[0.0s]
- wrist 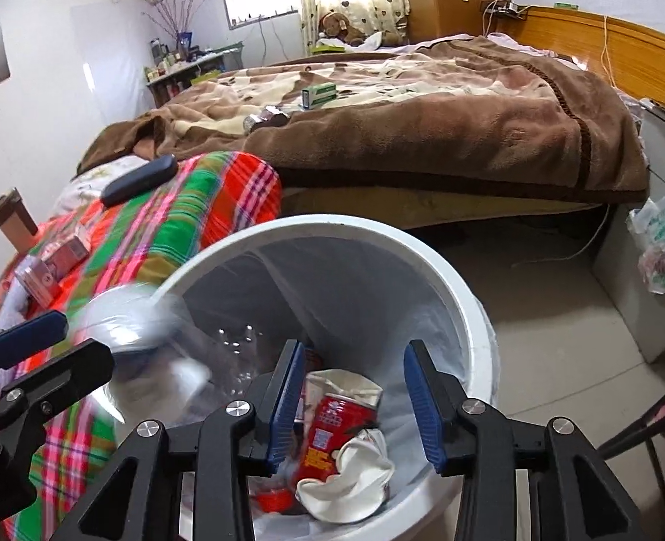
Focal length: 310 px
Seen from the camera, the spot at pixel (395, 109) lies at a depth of 54.5 centimetres.
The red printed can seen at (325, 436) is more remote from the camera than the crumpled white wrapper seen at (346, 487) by 7.5 centimetres.
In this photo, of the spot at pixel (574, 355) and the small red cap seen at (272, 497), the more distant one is the spot at pixel (574, 355).
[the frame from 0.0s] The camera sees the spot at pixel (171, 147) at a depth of 68.4 centimetres.
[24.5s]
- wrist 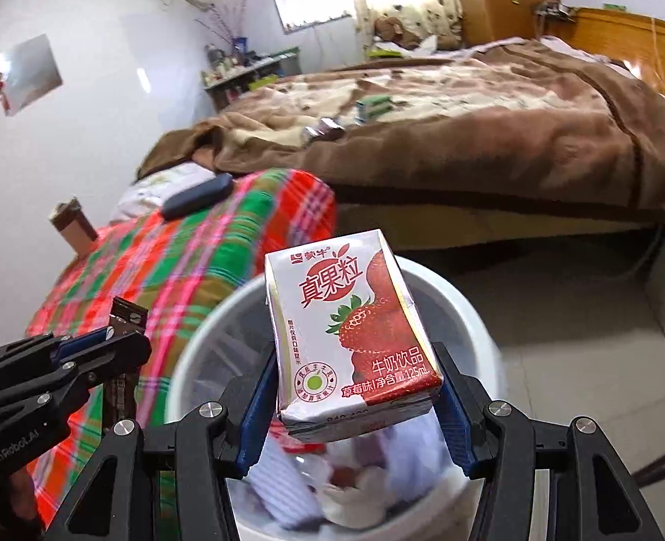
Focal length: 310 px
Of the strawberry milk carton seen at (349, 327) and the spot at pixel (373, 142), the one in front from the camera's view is the strawberry milk carton seen at (349, 327).
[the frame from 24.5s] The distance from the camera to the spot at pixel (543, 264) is 77.9 centimetres.
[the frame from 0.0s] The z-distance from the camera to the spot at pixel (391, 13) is 181.0 centimetres.
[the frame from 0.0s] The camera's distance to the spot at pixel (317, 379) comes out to 24.9 centimetres.
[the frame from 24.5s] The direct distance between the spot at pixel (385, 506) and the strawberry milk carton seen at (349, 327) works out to 12.6 centimetres.
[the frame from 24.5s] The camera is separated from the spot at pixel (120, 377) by 12.9 centimetres.
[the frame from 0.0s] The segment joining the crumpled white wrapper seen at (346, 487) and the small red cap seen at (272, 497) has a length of 11.0 centimetres.
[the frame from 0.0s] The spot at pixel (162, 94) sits 197.6 centimetres from the camera.
